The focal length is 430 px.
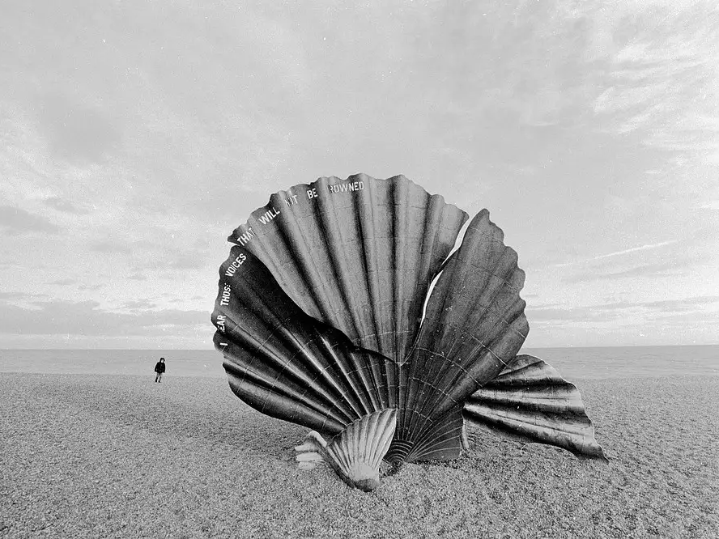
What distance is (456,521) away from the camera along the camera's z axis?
3.32 metres

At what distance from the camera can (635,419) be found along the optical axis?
23.6ft

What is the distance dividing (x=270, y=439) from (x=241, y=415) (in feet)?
7.12

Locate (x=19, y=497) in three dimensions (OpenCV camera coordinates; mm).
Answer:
(-2933, 1973, 3806)

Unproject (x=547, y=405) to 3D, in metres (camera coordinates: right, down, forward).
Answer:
(1.95, 1.41, 4.35)

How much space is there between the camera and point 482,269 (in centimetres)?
429

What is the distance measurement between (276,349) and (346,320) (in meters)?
0.79

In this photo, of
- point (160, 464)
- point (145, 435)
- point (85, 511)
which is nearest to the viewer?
point (85, 511)

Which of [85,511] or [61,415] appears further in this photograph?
[61,415]

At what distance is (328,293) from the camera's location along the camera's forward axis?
419cm

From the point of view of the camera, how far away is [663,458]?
193 inches

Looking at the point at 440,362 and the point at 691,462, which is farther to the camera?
the point at 691,462

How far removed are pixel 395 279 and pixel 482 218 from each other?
1.15 m

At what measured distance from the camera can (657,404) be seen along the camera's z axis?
9.08 m

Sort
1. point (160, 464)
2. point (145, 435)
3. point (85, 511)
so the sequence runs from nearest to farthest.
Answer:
point (85, 511) → point (160, 464) → point (145, 435)

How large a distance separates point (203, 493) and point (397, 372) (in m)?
2.03

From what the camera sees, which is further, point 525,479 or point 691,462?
point 691,462

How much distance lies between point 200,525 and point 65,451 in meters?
2.82

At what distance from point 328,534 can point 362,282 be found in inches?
83.8

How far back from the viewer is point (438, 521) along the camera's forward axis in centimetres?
331

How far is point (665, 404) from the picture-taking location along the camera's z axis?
29.8 ft

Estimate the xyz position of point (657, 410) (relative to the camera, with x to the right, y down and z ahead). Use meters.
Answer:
(5.88, 2.79, 8.20)

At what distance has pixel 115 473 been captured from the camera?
436 centimetres
